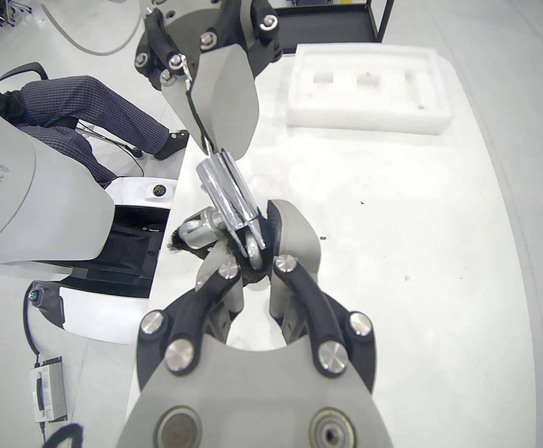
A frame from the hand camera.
the white foam tray size along longest axis: 30 cm
